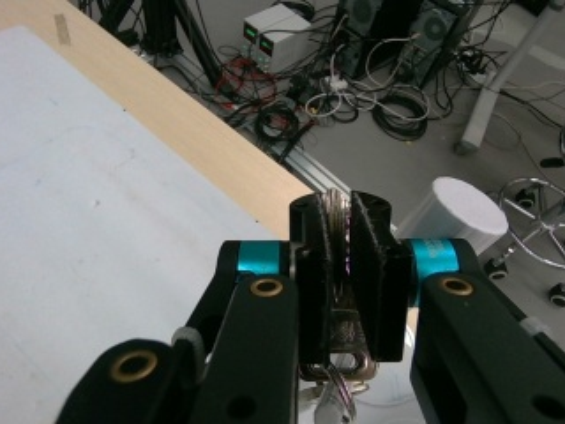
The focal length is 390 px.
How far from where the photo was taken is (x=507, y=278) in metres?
1.174

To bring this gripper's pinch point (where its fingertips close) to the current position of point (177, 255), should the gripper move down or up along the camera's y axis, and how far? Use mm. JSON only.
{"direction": "down", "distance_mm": 33}

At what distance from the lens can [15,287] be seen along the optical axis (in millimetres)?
315

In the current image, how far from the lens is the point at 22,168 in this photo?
0.375 metres

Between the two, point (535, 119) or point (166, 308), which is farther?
point (535, 119)

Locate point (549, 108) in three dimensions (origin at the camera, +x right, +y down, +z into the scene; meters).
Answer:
(1.231, -0.475, 1.708)

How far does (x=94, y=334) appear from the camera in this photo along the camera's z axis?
0.997ft

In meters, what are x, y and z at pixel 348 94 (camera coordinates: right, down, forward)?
(0.266, -0.470, 1.527)

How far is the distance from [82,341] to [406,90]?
156.0cm

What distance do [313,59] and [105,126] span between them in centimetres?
133.3

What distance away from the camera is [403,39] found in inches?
58.28

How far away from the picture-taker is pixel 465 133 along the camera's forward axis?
1.414m

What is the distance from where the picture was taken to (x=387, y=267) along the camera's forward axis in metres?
0.072

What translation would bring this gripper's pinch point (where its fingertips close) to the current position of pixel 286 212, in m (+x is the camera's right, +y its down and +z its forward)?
(-0.008, -0.005, 0.291)

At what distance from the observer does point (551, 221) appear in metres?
1.100

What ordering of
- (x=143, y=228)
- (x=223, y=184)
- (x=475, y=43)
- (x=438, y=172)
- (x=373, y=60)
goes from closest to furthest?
1. (x=143, y=228)
2. (x=223, y=184)
3. (x=438, y=172)
4. (x=373, y=60)
5. (x=475, y=43)

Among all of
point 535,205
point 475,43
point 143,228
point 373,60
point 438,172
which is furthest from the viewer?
point 475,43

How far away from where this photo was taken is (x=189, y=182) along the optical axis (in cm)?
39.3

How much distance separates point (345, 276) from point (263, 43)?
1.524 meters

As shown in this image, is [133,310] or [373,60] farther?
[373,60]

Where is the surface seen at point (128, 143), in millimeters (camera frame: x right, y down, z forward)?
(-162, -71, 408)

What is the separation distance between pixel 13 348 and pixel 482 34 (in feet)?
7.117

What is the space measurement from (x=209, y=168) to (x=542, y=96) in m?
1.930

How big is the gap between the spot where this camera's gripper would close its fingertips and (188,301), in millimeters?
246

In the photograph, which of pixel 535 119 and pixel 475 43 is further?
pixel 475 43

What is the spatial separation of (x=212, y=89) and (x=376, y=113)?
63.8 centimetres

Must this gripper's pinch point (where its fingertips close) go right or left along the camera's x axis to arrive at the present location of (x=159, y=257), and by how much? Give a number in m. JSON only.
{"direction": "left", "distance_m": 0.122}
